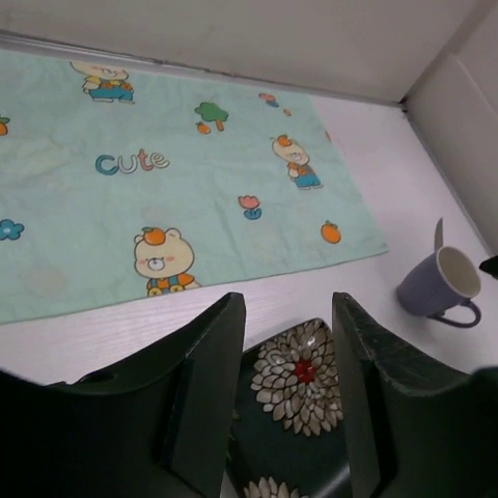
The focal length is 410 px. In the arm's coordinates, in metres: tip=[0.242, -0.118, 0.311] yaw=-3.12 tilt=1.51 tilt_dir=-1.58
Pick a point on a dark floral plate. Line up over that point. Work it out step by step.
Dark floral plate: pixel (285, 453)
Going straight down, the gripper lands at: (141, 442)
Offset right in the image ≈ 0.145 m
Offset up in the image ≈ 0.001 m
Image right, in the arm's axes = (cos(yaw), sin(yaw)) = (cos(-3.12), sin(-3.12)) = (-1.000, -0.022)
Image up, in the arm's axes = (-sin(yaw), cos(yaw)) = (0.022, -1.000)
Move = offset right * image right + offset up * image up = 0.145 * (-1.000, -0.022) + 0.001 * (0.022, -1.000) = (-0.145, -0.004) m
Target = tip + move = (0.242, -0.118) + (-0.145, -0.004) = (0.097, -0.122) m
Length of the move = sqrt((-0.145)^2 + (-0.004)^2) = 0.145 m
Lined up before moving (within 0.02 m)? 0.145 >= 0.02, so no
